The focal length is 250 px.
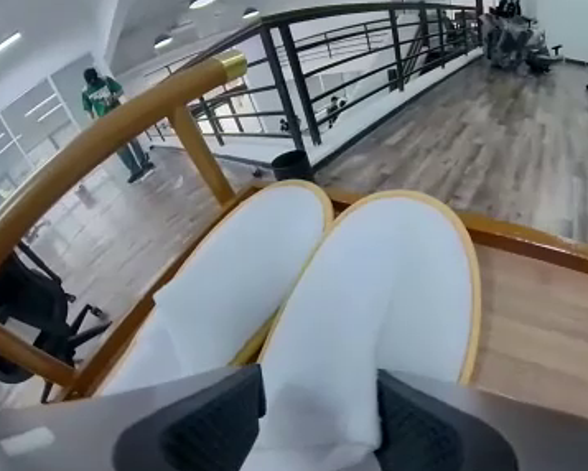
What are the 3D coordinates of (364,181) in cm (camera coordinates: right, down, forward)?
(42.1, -32.4, 143.2)

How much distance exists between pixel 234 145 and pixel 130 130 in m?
2.44

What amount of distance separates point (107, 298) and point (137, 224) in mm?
877

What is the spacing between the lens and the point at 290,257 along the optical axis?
16.0cm

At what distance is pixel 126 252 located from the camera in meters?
1.84

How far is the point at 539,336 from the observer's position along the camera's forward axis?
0.08m

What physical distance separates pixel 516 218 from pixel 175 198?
2.54 m

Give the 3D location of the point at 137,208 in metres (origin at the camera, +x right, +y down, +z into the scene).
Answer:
(-1.684, -0.300, 2.462)

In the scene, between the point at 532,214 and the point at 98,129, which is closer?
the point at 98,129

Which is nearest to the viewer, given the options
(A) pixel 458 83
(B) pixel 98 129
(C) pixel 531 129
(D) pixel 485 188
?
(B) pixel 98 129

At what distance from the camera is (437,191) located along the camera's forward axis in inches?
46.06

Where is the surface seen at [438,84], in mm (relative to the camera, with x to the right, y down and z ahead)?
(1758, -1900, 2525)

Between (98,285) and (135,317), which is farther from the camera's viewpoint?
(98,285)

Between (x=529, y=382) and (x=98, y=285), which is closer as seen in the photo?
(x=529, y=382)

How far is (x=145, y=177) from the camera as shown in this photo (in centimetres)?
330.3

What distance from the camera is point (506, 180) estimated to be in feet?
3.48

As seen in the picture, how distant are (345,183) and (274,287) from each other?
1.42 metres

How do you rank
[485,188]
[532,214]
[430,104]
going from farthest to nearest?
1. [430,104]
2. [485,188]
3. [532,214]

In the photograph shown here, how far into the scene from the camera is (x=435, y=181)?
1229 millimetres

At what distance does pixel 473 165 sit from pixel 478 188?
0.799 feet

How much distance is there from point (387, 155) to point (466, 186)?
60.7 cm

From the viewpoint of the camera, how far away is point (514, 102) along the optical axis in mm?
1722

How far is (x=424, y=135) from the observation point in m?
1.65
